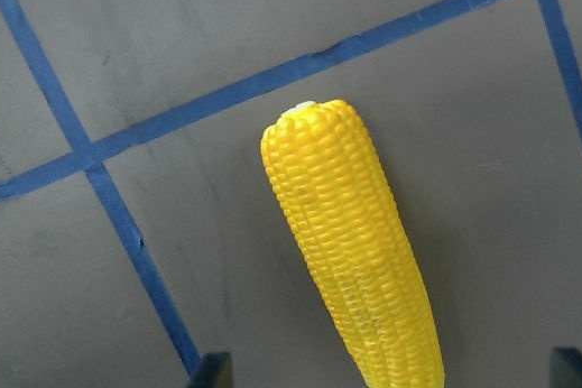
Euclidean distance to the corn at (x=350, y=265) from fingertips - 6.9 cm
